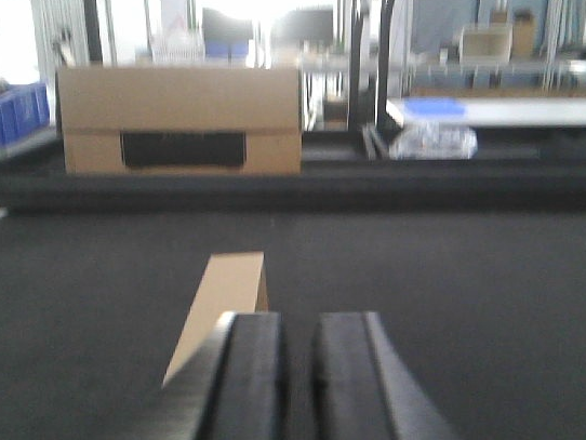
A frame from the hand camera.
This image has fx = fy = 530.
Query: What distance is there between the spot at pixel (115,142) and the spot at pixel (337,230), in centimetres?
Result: ~47.5 cm.
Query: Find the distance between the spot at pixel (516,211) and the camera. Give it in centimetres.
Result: ~107.3 cm.
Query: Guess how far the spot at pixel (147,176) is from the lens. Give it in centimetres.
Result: ~104.6 cm.
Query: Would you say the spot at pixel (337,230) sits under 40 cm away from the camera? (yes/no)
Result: No.
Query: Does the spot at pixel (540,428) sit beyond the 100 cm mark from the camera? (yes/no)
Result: No.
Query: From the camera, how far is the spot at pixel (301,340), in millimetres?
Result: ~666 mm.
